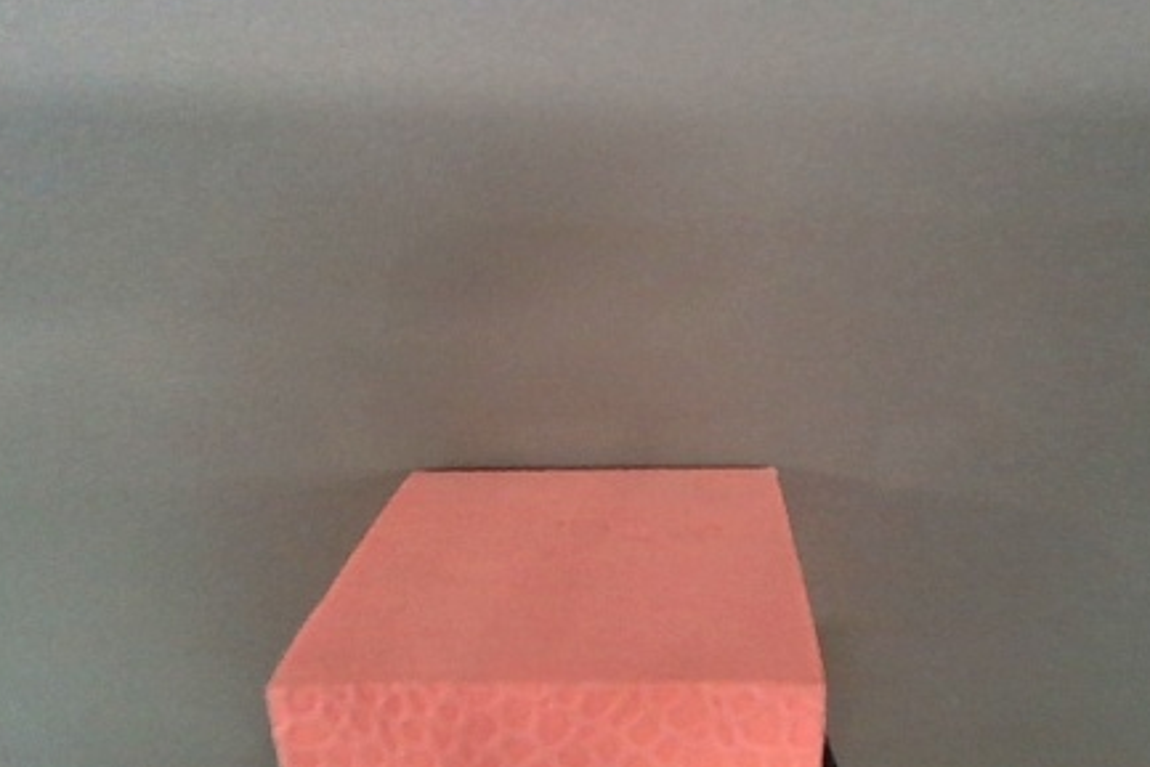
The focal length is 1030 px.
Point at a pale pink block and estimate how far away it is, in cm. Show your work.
Pixel: (545, 701)
Endpoints: (277, 744), (821, 744)
Apparent size = 821 - 277 = 544 px
Actual size ≈ 5.9 cm
Distance from the camera = focal length × actual size / apparent size = 1030 × 5.9 / 544 = 11.2 cm
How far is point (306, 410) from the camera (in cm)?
16.1
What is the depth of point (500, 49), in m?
0.14
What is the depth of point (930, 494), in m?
0.17
